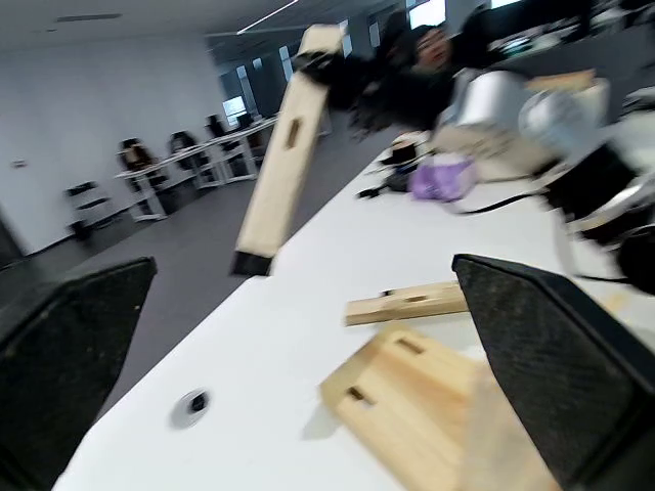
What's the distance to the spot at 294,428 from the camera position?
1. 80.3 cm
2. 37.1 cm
2
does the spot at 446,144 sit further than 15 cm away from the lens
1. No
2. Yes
2
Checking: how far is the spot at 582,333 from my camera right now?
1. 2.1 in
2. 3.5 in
1
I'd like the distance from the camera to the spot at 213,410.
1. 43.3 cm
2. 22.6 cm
1
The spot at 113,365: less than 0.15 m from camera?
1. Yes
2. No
1
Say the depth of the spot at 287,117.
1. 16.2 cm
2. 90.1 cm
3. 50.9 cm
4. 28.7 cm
4
